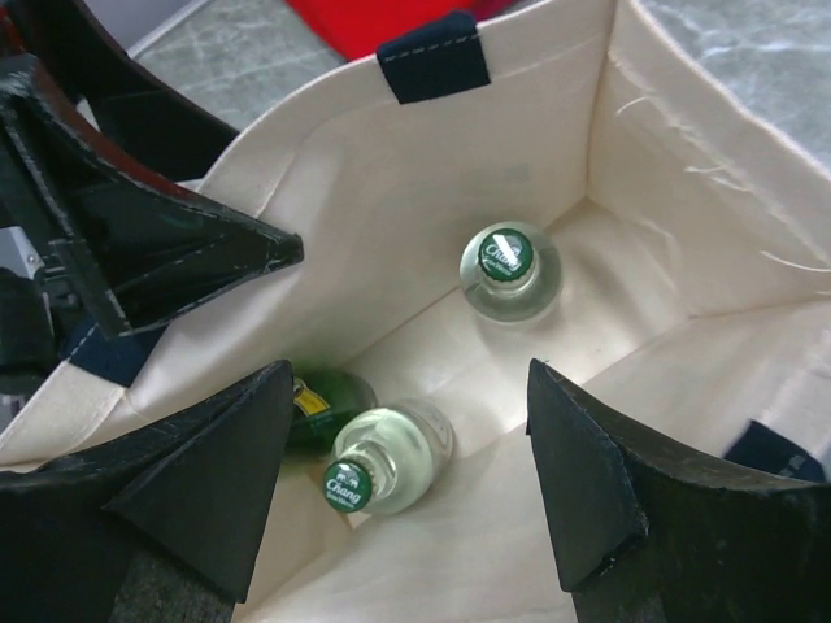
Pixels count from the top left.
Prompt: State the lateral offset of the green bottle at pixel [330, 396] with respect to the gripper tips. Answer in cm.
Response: That's 6.1 cm left.

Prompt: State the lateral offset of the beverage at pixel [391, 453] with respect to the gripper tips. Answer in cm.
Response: That's 1.5 cm left.

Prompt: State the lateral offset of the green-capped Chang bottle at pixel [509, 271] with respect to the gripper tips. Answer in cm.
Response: That's 4.6 cm right.

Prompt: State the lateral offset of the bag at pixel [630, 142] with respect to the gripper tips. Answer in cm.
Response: That's 10.0 cm right.

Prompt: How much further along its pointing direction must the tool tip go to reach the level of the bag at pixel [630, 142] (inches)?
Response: The bag at pixel [630, 142] is 5.1 in ahead.

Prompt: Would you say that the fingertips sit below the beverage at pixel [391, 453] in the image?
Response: No.

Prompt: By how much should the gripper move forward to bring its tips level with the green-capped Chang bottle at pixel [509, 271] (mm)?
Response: Around 95 mm to go.

